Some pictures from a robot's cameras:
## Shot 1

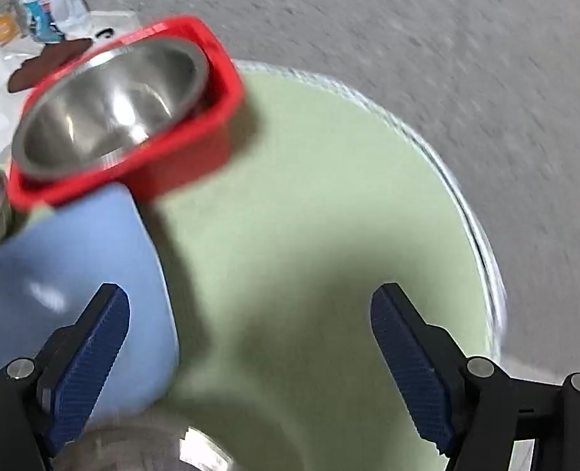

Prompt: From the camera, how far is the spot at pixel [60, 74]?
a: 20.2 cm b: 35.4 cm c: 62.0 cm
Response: b

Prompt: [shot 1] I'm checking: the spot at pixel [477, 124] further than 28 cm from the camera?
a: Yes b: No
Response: a

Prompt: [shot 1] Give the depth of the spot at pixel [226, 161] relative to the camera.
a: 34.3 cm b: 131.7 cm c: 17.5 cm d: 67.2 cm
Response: a

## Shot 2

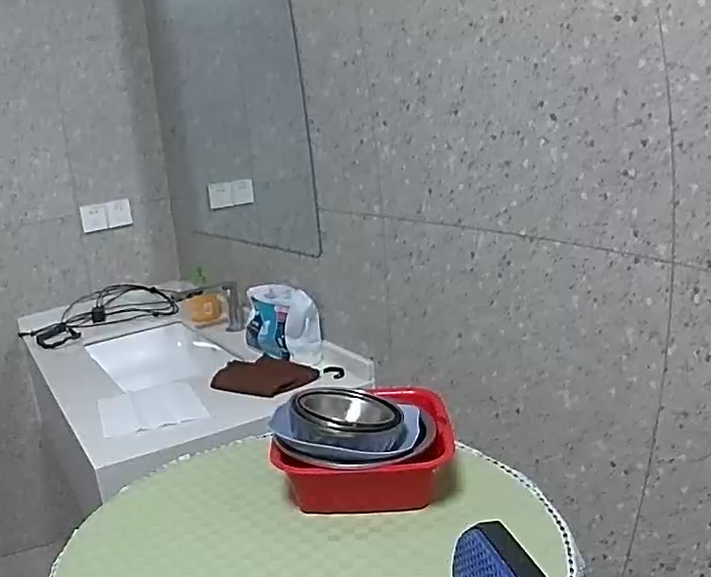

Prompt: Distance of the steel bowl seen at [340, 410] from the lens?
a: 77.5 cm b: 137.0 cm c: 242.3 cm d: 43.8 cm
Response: a

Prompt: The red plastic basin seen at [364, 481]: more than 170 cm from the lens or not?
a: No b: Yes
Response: a

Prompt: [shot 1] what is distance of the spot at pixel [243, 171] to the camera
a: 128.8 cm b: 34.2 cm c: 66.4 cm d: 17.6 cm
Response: b

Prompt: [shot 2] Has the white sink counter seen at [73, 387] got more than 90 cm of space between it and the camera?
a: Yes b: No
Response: a

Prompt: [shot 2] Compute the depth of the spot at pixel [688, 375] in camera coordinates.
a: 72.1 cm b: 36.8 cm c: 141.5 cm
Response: a

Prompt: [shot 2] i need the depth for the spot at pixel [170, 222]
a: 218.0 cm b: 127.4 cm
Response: a

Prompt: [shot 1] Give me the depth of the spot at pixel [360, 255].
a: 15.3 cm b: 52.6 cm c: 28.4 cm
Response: c

